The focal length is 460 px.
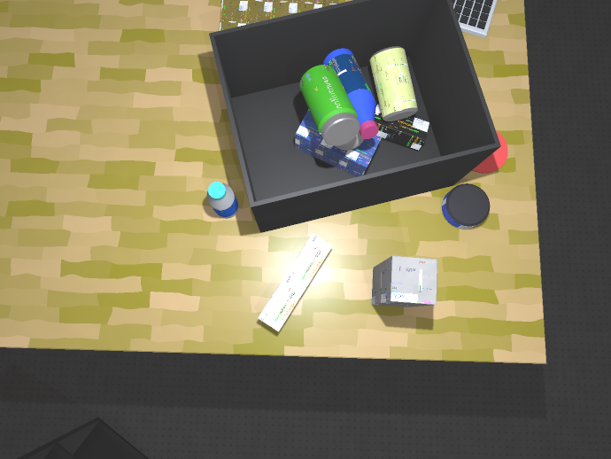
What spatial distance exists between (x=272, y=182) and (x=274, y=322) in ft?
0.921

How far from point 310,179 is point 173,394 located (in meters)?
1.151

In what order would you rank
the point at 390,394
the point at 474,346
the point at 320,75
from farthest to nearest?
1. the point at 390,394
2. the point at 474,346
3. the point at 320,75

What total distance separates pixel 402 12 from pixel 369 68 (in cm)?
16.5

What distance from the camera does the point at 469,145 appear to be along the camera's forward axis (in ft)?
2.694

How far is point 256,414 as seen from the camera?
5.540ft

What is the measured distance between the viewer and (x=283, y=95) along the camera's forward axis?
0.973 metres

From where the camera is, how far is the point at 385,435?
5.538ft

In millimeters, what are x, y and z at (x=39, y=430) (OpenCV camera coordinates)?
(-976, 735, 1657)

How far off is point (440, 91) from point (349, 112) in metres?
0.268

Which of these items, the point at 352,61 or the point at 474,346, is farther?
the point at 474,346

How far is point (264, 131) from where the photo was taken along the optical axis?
957mm

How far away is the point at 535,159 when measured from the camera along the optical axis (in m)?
1.900

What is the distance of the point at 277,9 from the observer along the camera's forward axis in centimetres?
99.4

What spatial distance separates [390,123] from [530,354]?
1.697 feet

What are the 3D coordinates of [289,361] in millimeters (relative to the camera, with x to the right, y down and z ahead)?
(-62, 496, 1727)

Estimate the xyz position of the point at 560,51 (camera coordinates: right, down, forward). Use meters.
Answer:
(1.069, -0.743, 1.991)

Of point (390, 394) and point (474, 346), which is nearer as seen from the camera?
point (474, 346)

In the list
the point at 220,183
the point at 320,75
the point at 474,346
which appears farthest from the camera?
the point at 474,346

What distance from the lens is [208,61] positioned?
98.7 cm

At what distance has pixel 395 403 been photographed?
171.0 centimetres

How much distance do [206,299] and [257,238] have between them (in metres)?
0.154
